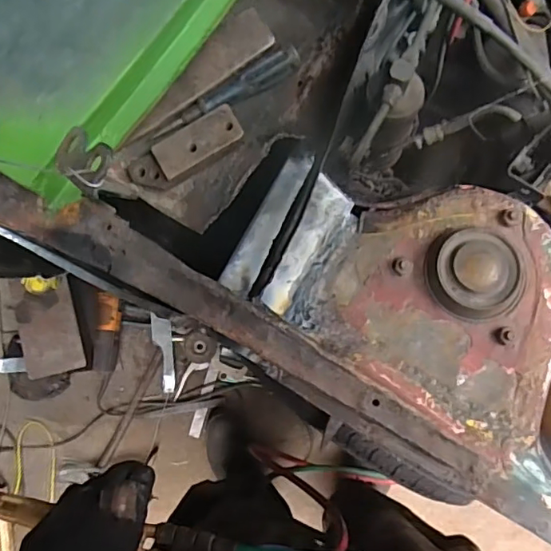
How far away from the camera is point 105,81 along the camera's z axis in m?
0.390

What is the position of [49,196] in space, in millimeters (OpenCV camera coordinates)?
(-175, -61, 419)

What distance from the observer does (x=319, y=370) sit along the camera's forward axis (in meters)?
0.414

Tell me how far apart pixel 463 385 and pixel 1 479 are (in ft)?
4.448

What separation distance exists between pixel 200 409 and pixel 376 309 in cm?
102.8

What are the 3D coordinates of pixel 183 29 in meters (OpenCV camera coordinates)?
(-0.069, -0.183, 0.401)

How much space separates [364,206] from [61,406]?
1.216 m

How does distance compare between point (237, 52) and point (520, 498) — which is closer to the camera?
point (520, 498)

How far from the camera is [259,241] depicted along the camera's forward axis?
48.1 centimetres

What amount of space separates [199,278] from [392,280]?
16.1 cm

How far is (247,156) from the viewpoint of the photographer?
20.56 inches

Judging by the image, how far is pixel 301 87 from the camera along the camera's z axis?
0.515 m

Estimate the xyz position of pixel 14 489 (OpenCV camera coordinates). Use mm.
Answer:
(-665, 545, 1373)

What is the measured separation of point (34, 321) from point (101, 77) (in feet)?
2.981

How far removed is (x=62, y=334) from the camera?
46.14 inches

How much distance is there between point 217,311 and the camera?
419 millimetres

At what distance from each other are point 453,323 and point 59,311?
95.0 cm

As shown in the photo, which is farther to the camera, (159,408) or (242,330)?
(159,408)

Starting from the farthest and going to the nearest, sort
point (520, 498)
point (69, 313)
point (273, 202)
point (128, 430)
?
point (128, 430) > point (69, 313) > point (273, 202) > point (520, 498)

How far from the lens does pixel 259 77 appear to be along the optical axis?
19.93 inches

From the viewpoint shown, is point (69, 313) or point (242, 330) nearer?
point (242, 330)

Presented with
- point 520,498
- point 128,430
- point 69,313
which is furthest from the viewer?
point 128,430

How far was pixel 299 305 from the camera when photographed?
0.465 metres
